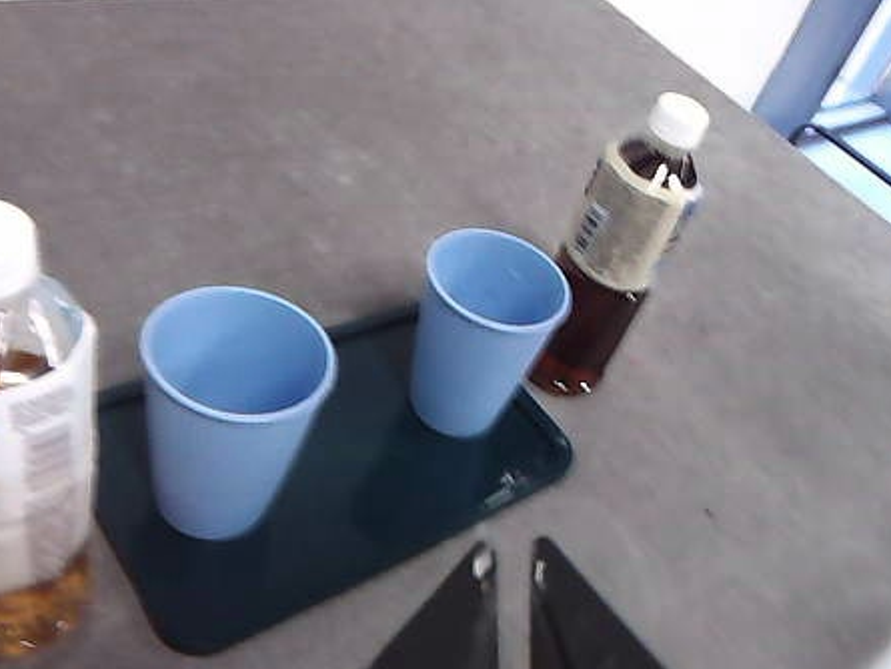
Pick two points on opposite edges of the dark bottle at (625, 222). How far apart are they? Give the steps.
Physical size ≈ 21.6 cm
Endpoints: (537, 385), (693, 100)
Apparent size = √((693 − 537)² + (385 − 100)²) = 325 px
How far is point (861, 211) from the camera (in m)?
1.004
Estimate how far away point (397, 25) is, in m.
0.950
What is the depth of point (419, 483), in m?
0.535
